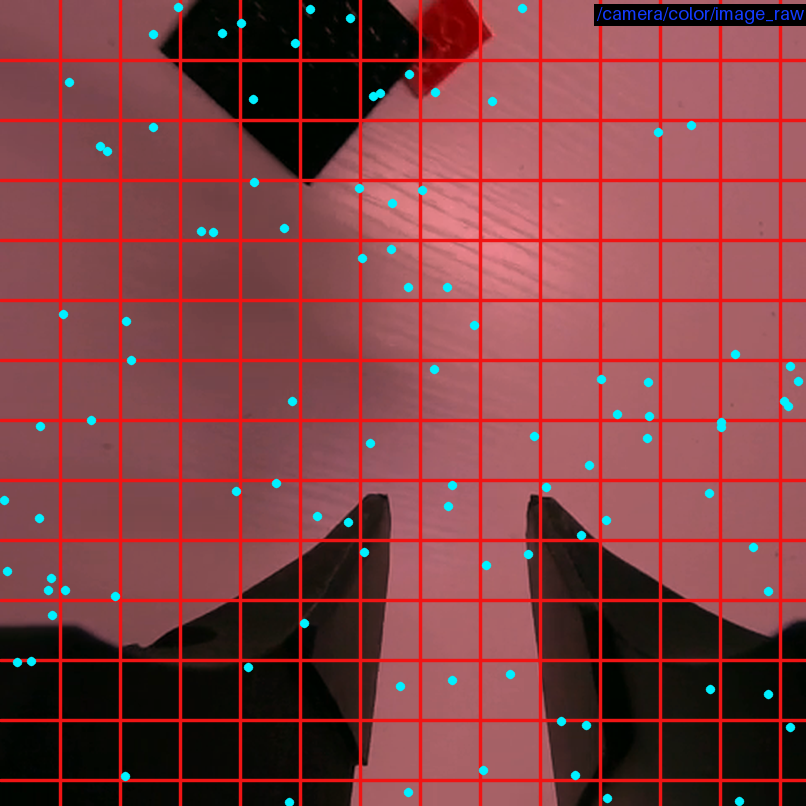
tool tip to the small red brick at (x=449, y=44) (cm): 12
